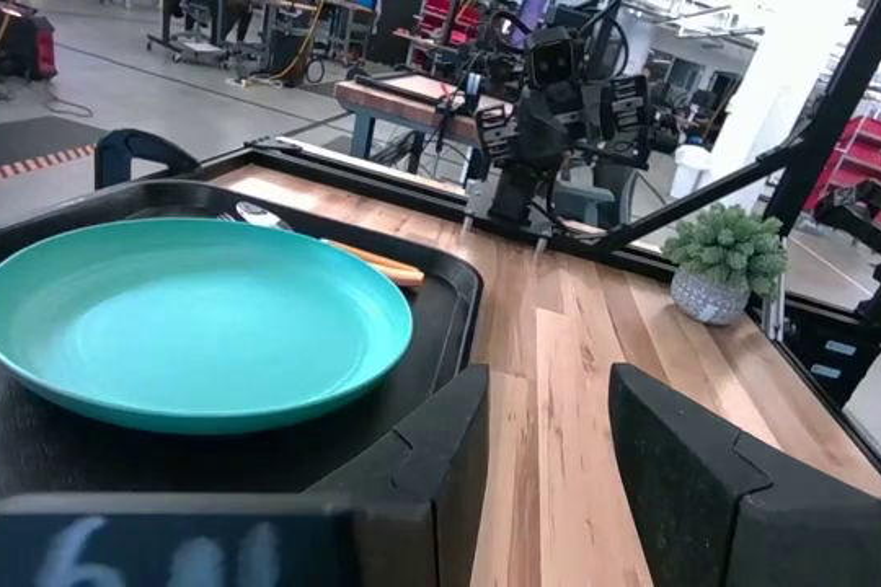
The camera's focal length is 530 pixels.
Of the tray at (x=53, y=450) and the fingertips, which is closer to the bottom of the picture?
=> The tray at (x=53, y=450).
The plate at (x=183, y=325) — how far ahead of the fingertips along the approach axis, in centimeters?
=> 24 cm.
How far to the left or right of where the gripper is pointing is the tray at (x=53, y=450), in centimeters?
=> Left 24 cm.
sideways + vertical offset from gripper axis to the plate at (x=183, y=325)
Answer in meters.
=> Left 0.24 m / down 0.09 m.
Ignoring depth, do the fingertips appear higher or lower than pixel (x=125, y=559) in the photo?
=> Higher.
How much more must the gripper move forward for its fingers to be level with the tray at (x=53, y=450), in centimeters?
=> 12 cm.
